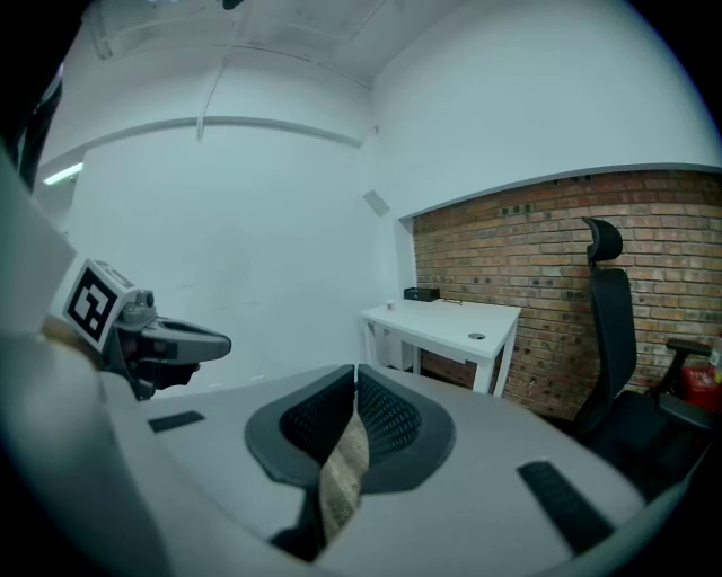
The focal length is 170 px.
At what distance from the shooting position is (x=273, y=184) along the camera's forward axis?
0.942 metres

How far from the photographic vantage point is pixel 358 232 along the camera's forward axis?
1289mm

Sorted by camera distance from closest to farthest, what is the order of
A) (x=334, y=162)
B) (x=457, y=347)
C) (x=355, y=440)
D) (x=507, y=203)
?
(x=457, y=347)
(x=507, y=203)
(x=355, y=440)
(x=334, y=162)

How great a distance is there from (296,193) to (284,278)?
1.907ft

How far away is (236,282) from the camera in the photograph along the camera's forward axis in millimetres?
863

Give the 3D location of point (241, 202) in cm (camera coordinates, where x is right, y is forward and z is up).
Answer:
(-71.6, 85.2, 50.2)

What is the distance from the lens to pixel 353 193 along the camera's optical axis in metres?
1.258

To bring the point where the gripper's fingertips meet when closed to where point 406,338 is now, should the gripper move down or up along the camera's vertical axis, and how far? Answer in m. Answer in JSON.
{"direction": "down", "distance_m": 0.221}

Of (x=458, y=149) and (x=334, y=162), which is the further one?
(x=334, y=162)

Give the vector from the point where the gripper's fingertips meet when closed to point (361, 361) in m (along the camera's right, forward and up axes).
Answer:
(0.018, 1.225, -0.576)

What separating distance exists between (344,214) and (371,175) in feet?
1.349

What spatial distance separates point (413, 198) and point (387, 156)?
49.8cm

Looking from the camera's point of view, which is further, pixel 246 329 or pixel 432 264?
pixel 432 264

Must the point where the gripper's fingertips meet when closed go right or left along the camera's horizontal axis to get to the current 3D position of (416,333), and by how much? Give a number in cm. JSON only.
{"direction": "right", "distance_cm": 25.6}

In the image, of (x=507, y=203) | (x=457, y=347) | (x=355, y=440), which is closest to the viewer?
(x=457, y=347)

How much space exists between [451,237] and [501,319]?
2.172 ft

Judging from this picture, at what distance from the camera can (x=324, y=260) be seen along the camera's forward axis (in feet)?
3.775

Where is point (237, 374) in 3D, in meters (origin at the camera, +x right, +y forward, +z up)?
(-0.761, 0.850, -0.559)

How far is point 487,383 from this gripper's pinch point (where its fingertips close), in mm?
667

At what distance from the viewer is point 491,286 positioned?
0.907 metres

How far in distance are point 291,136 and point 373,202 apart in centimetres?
81.4

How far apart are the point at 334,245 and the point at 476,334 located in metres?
1.003

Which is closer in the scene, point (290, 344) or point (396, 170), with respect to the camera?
point (290, 344)

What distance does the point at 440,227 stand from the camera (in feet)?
3.801

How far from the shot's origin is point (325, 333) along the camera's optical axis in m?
1.165

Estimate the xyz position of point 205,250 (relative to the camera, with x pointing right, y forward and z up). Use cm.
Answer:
(-87.5, 76.2, 19.4)

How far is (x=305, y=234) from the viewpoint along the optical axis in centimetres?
107.4
